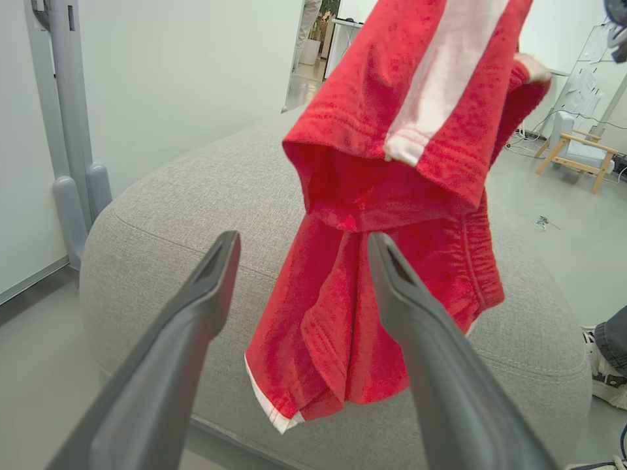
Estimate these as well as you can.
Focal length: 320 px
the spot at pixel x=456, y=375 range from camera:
6 cm
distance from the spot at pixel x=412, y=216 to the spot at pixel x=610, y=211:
272 cm
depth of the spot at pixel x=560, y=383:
27 cm
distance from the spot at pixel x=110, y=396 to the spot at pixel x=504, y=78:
18 cm
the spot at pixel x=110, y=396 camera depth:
6 cm
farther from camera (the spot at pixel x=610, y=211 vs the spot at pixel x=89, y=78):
the spot at pixel x=610, y=211
